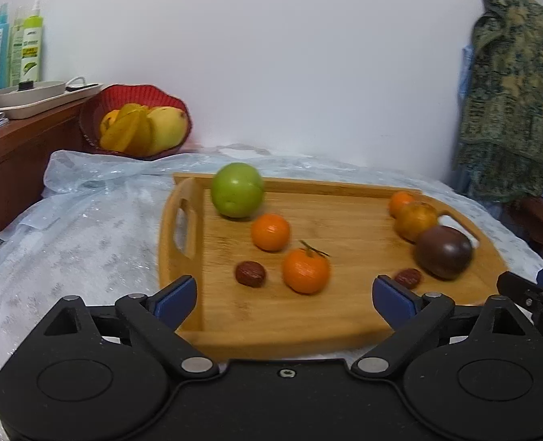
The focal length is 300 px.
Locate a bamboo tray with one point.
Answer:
[271, 326]

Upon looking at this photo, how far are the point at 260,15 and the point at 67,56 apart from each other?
0.479 metres

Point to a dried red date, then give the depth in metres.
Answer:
(250, 273), 0.235 metres

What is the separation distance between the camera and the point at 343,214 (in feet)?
1.230

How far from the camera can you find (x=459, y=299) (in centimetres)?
25.3

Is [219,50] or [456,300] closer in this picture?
[456,300]

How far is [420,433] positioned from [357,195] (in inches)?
16.23

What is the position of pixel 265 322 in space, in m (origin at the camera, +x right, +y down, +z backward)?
(-0.005, 0.075, -0.212)

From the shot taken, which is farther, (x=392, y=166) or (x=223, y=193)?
(x=392, y=166)

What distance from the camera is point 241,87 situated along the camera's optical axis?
62.8cm

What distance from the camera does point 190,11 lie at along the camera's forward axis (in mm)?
523

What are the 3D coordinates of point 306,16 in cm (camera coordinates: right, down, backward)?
(7.3, -45.2, -55.5)

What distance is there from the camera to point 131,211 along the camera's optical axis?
32.4cm

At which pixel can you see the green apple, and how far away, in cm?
[238,189], 30.1 cm

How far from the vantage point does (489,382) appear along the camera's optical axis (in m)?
0.045

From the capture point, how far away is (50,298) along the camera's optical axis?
20.0 cm

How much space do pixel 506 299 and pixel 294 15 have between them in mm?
675

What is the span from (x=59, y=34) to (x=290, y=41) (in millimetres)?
576

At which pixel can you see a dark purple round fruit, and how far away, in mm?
(444,252), 261 mm

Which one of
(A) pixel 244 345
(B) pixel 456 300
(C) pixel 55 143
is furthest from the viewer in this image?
(C) pixel 55 143

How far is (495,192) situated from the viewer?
0.644 meters
